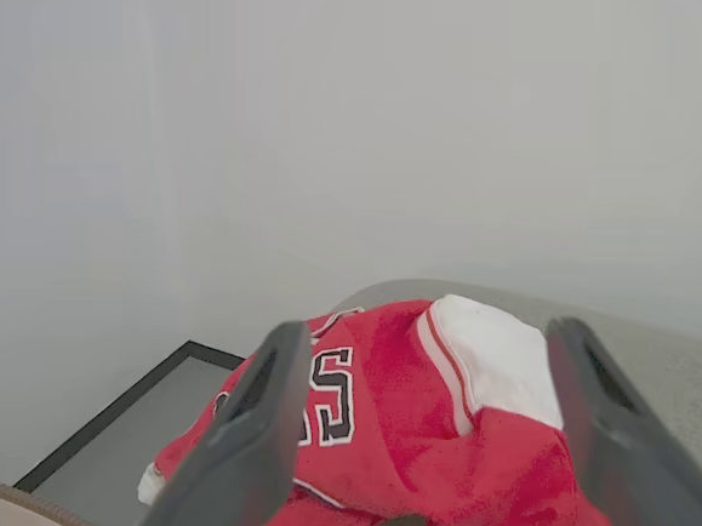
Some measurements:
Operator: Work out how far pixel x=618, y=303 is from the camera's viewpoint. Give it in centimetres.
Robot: The camera is 58.6 centimetres from pixel x=618, y=303.
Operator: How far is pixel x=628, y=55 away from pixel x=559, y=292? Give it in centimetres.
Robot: approx 24.8 centimetres
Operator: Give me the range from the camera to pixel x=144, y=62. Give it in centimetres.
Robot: The camera is 75.5 centimetres from pixel x=144, y=62.
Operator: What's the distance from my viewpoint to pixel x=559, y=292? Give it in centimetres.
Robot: Roughly 61.2 centimetres from the viewpoint.
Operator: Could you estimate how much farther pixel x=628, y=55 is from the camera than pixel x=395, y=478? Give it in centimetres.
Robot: Roughly 24.8 centimetres.
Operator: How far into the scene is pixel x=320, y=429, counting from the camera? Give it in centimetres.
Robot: About 27.7 centimetres from the camera.
